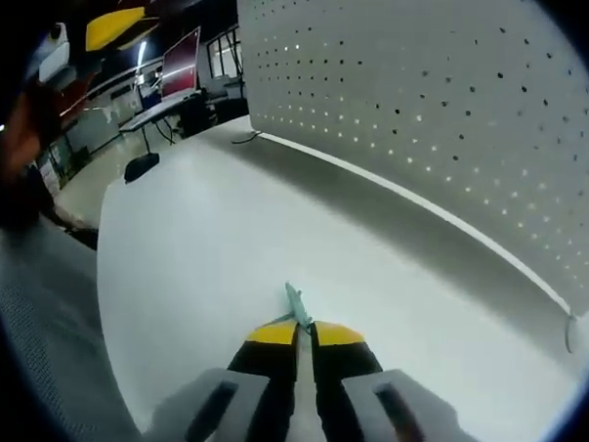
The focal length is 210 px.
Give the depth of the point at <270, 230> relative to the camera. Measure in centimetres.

21

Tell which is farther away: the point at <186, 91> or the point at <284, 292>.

point at <186, 91>

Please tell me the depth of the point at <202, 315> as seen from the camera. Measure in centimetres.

14

